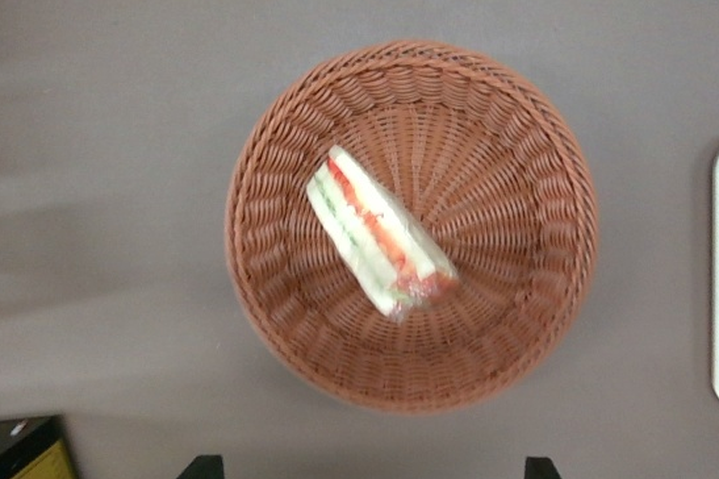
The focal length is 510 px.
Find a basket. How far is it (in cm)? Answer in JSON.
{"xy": [518, 334], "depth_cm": 44.1}
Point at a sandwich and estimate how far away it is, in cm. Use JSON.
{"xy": [376, 234], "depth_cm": 35.1}
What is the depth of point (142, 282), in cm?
46.1
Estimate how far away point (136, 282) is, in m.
0.461
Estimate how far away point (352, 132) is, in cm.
41.6
